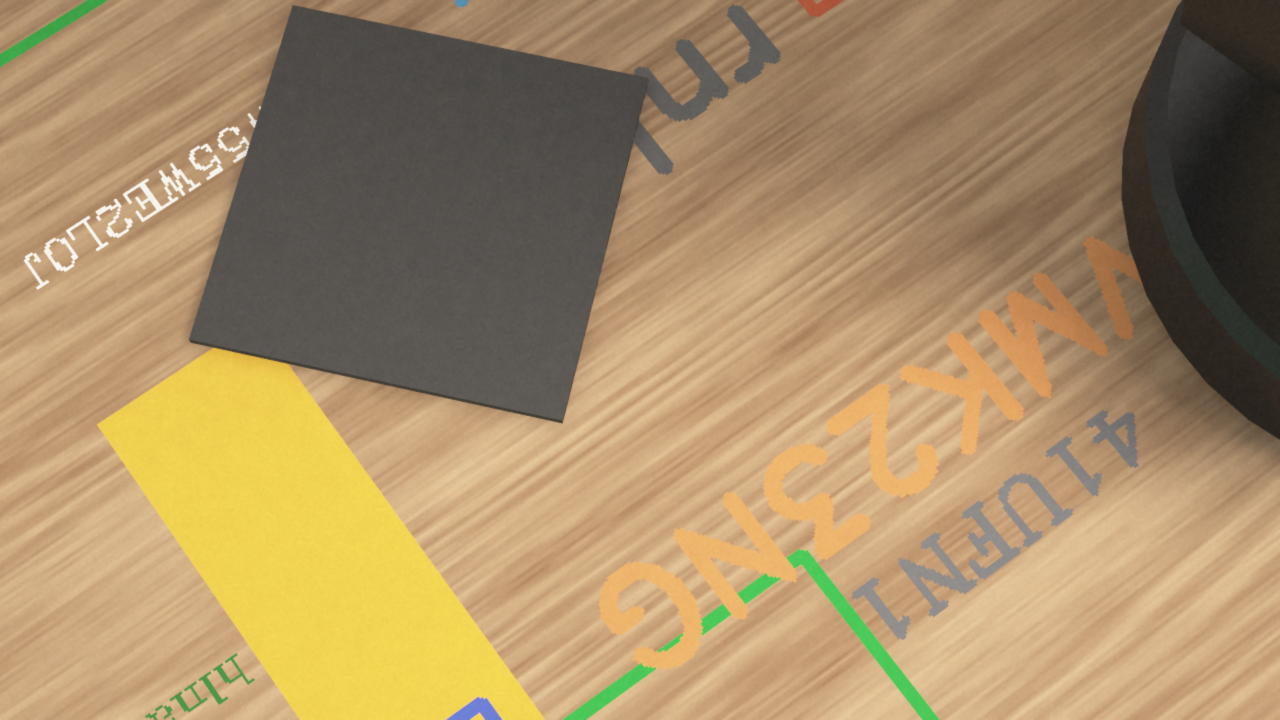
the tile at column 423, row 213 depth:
0.537 meters
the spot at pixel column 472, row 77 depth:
0.548 meters
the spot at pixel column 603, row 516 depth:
0.515 meters
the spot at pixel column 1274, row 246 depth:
0.498 meters
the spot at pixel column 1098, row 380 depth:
0.525 meters
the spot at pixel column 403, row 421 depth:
0.522 meters
